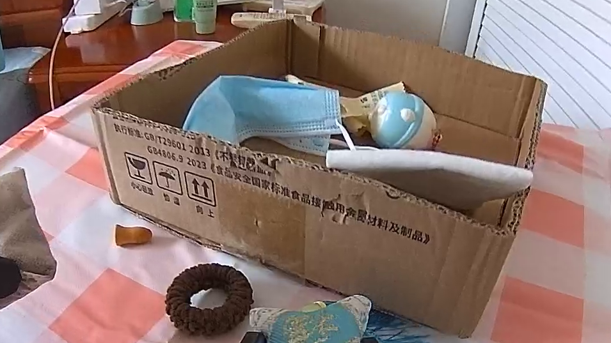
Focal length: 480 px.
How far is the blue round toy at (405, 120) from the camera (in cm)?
34.9
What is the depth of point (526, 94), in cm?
37.4
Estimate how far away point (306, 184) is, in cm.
22.4
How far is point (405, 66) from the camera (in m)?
0.412
